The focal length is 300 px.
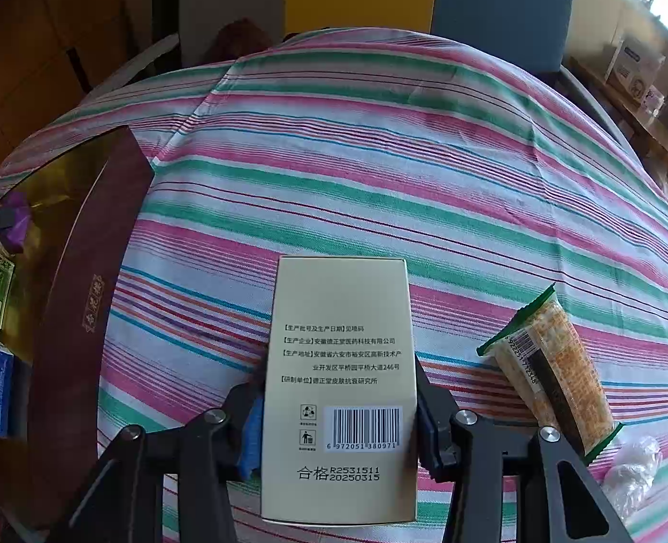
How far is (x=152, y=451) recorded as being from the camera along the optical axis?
60 mm

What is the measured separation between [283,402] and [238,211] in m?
0.138

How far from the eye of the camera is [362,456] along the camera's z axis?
0.077 metres

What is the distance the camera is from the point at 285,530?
9.8 cm

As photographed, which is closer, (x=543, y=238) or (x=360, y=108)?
(x=543, y=238)

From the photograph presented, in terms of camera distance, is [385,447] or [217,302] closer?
[385,447]

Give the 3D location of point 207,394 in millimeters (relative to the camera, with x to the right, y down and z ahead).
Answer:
(-65, 62, 130)

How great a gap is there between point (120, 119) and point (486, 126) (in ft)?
1.438

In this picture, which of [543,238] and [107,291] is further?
[543,238]

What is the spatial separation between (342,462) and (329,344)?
3.9 cm

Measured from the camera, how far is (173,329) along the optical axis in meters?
0.146

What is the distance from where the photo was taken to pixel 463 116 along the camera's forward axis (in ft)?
0.757

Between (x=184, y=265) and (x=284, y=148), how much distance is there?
119mm

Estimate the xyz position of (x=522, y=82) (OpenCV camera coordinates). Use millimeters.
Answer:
(205, -212, 224)

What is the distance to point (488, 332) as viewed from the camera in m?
0.150

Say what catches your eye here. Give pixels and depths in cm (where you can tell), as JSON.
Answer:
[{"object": "striped cloth", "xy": [389, 162], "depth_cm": 21.1}, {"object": "beige carton", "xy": [338, 378], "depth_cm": 9.0}, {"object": "crumpled clear wrapper", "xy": [638, 469]}, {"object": "green-edged snack bar packet", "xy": [552, 368], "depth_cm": 11.3}]

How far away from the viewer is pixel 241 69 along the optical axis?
0.920 feet

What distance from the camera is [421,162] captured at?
0.699 feet
